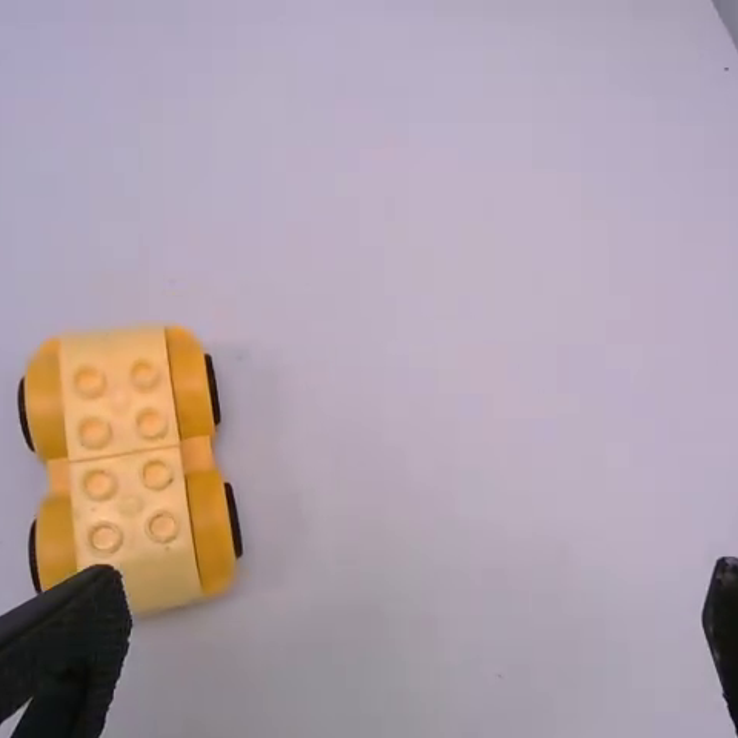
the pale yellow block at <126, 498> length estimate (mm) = 48
